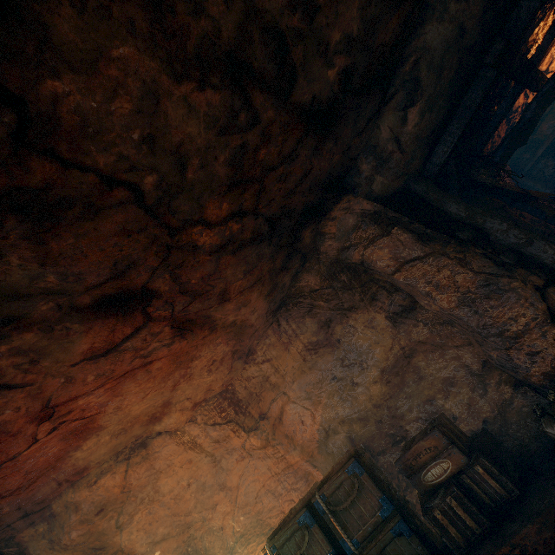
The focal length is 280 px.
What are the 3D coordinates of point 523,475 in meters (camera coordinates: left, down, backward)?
(-3.81, 3.07, -4.30)

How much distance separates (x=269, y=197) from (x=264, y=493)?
26.0 feet

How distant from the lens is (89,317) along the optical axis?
345 cm

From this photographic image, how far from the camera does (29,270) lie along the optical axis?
2578mm

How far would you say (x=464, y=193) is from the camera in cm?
672

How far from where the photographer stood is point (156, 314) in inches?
159

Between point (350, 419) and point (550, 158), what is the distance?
11795 mm

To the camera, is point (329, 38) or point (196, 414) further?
point (196, 414)

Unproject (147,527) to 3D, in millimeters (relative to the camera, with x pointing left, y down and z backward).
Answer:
(3208, 6191, -6867)

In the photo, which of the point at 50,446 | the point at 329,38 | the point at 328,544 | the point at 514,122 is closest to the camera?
the point at 329,38

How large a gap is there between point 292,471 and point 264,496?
992 mm

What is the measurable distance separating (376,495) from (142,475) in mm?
5510

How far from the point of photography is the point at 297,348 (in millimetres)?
7508

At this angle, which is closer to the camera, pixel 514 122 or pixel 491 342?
pixel 491 342

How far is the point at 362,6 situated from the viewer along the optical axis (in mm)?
3006

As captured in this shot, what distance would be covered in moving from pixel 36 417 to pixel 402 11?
724 cm

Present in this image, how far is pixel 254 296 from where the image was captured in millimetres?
5535

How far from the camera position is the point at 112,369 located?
4098 mm

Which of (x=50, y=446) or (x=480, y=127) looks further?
(x=480, y=127)

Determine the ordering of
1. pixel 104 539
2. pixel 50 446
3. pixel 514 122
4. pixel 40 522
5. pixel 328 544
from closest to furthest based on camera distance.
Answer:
1. pixel 328 544
2. pixel 50 446
3. pixel 40 522
4. pixel 104 539
5. pixel 514 122

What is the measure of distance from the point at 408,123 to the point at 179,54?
12.8ft

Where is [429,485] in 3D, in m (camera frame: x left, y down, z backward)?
(-2.48, 3.39, -4.53)

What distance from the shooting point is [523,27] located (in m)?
3.96
